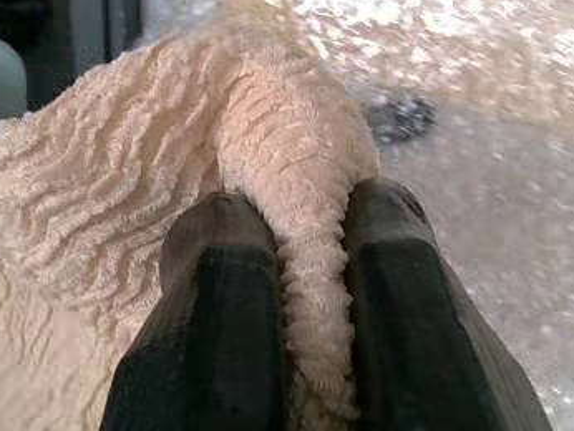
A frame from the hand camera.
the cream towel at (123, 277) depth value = 11 centimeters
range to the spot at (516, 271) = 30 centimeters
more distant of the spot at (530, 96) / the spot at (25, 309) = the spot at (530, 96)
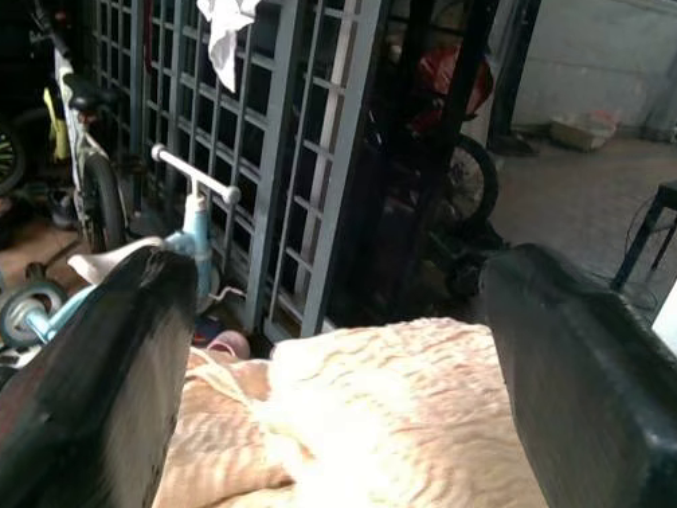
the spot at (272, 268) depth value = 141 centimeters
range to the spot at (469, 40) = 116 centimeters
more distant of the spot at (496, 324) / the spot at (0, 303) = the spot at (0, 303)
